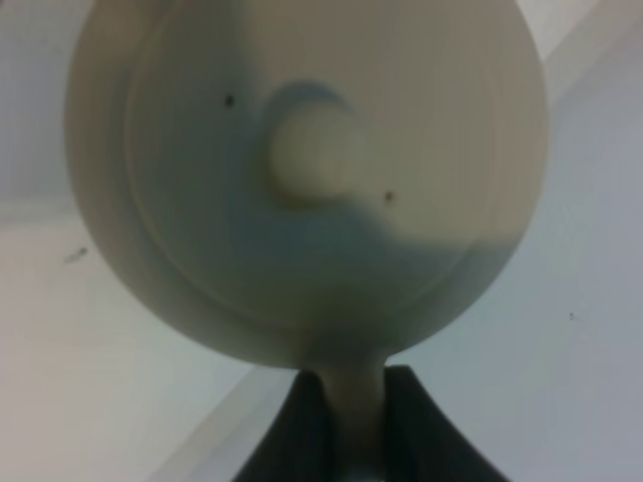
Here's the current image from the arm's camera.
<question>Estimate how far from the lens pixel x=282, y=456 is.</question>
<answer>Around 86 millimetres.</answer>
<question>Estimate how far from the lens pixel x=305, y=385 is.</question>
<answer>Around 108 millimetres.</answer>
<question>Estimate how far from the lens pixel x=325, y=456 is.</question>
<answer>Around 100 millimetres.</answer>
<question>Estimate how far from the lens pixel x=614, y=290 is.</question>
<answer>Around 348 millimetres.</answer>
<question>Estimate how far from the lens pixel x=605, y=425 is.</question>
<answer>Around 362 millimetres.</answer>
